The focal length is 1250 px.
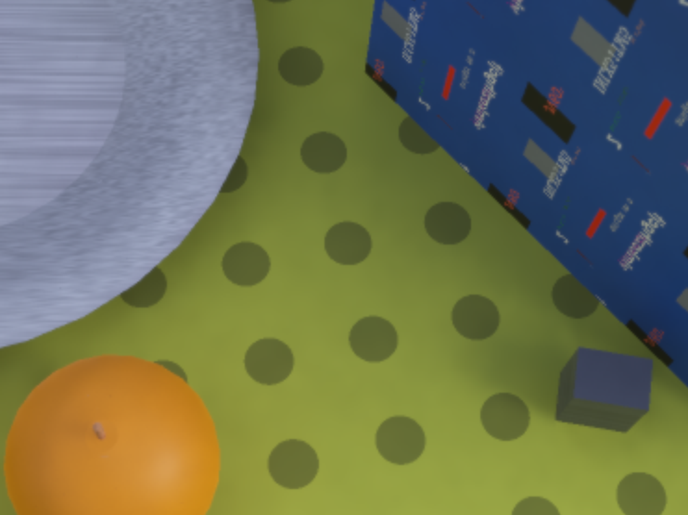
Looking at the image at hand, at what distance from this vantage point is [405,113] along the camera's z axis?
484 mm

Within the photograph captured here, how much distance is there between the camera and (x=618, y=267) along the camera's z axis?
431 millimetres

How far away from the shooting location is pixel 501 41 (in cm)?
39.7

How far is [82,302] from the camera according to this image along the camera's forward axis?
0.43 m

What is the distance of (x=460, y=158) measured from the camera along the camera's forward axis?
47.2 cm

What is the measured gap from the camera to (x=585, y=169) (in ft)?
1.33

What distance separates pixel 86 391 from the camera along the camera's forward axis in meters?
0.37

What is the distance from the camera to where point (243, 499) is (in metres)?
0.42
